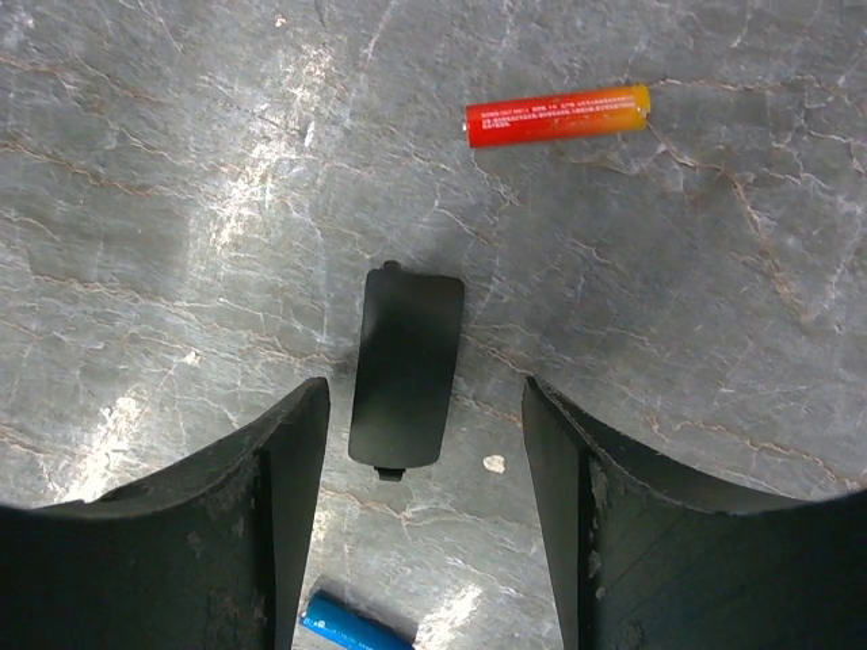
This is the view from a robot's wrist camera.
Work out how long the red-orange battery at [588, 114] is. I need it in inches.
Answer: Approximately 1.7 inches.
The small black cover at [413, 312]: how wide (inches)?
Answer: Approximately 1.0 inches.
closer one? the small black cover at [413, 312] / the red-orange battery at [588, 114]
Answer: The red-orange battery.
